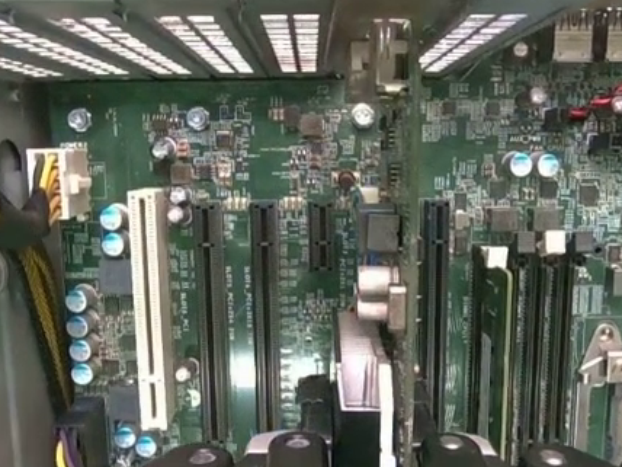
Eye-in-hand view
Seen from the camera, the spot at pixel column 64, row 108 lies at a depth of 20.3 cm.
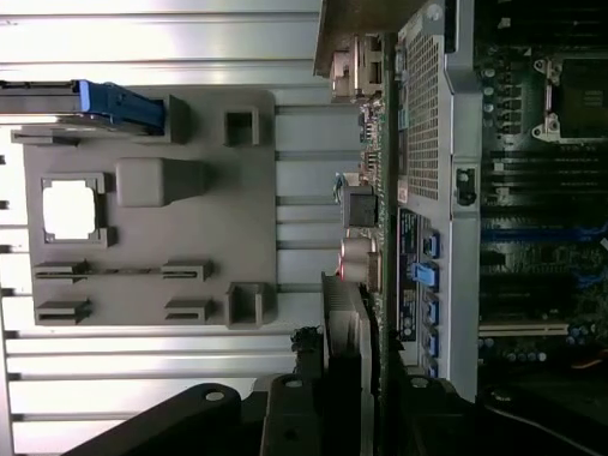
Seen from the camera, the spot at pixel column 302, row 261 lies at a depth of 43.0 cm.
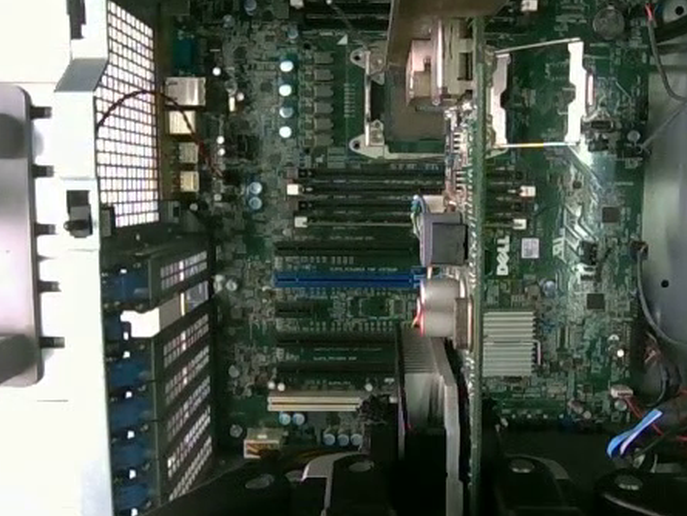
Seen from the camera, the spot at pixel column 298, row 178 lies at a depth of 39.4 cm.
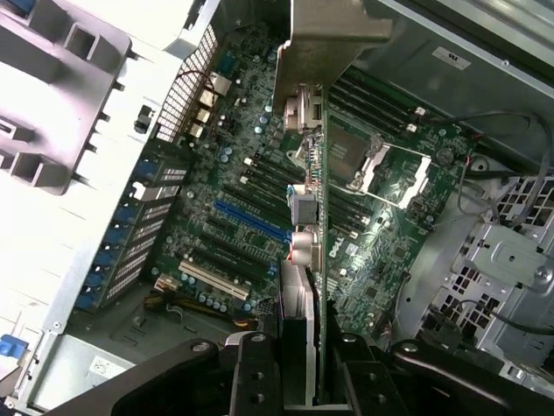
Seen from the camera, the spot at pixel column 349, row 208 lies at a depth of 40.4 cm.
